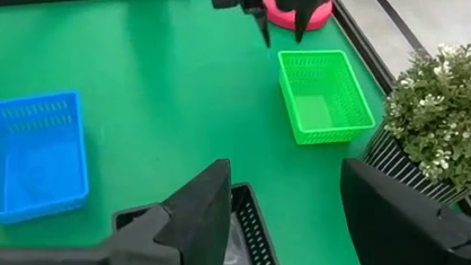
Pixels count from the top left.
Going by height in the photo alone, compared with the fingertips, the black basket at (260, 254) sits lower.
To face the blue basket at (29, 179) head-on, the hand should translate 28 centimetres left and 18 centimetres down.
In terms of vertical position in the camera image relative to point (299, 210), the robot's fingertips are further up.
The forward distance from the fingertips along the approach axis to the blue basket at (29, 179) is 29 centimetres.
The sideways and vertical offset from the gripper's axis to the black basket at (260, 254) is 0 centimetres left and 23 centimetres down.
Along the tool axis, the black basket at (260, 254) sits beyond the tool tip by 23 centimetres.
